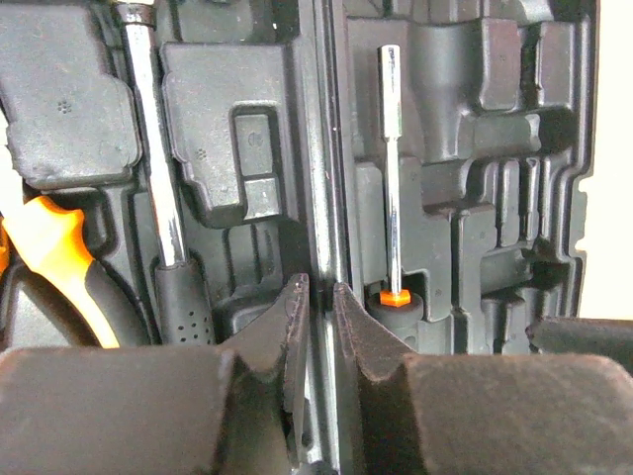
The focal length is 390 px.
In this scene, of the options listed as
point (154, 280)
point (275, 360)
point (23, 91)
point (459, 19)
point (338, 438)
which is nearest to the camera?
point (275, 360)

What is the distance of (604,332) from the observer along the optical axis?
12.8 centimetres

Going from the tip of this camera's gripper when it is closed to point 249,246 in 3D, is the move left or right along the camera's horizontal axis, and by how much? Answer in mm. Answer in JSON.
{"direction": "left", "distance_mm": 26}

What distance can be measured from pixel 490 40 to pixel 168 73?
134 millimetres

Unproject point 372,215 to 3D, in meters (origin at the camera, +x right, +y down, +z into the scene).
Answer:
(0.020, -0.010, 0.156)

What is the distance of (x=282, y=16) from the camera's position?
5.15 inches

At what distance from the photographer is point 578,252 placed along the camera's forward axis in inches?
8.07

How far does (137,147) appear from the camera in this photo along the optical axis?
0.119 m

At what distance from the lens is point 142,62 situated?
11.7 cm

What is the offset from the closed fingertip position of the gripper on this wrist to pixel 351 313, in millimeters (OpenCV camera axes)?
(9, 1, -42)

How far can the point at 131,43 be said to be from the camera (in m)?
0.115

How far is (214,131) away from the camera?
12.6 cm

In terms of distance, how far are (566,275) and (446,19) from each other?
0.145 metres

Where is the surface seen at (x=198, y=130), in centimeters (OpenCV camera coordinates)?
(-4.0, -3.6, 12.5)

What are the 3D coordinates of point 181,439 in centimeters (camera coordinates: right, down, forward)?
(-1.1, 1.6, 3.0)

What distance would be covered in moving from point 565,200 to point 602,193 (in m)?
0.098

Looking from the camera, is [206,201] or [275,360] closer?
[275,360]

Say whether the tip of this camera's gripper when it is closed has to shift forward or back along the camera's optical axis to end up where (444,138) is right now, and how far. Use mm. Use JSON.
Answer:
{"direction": "forward", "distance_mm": 25}

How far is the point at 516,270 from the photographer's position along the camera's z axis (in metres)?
0.211

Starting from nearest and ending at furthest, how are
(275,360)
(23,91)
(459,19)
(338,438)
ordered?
1. (275,360)
2. (23,91)
3. (338,438)
4. (459,19)

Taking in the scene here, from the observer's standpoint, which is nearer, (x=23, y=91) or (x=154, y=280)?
(x=23, y=91)

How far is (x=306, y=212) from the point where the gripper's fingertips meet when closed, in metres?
0.031

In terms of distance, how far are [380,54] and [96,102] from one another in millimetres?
97

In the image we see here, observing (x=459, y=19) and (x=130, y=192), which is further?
(x=459, y=19)

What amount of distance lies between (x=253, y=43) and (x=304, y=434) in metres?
0.149

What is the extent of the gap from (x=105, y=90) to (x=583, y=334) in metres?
0.173

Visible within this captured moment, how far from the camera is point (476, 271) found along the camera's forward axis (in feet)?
0.621
